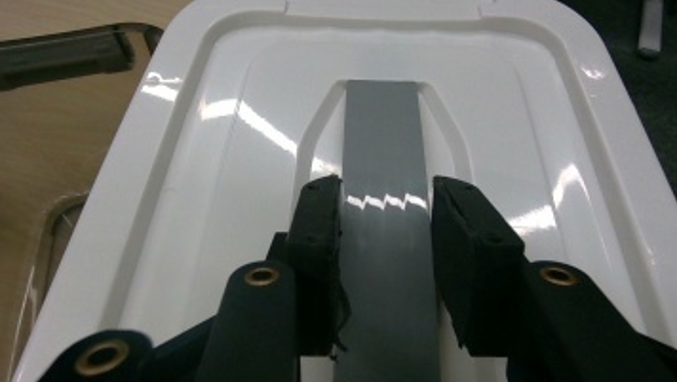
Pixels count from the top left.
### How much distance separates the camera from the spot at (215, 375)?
Approximately 0.050 meters

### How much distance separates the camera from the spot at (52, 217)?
Approximately 0.334 meters

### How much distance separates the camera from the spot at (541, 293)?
Approximately 0.064 meters

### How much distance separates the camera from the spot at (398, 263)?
Approximately 0.096 meters

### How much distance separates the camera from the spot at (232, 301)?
Approximately 0.064 meters

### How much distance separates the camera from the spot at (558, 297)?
Approximately 0.062 meters

